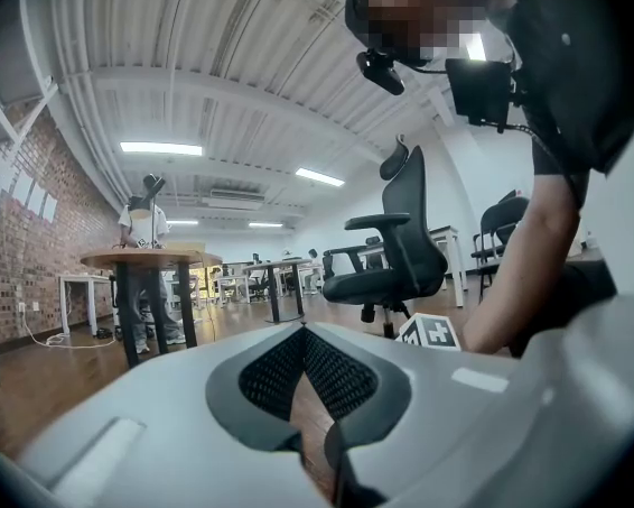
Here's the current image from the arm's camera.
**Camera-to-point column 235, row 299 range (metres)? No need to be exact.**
3.8 metres

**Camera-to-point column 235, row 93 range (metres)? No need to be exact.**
1.2 metres

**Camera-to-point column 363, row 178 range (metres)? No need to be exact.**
3.5 metres

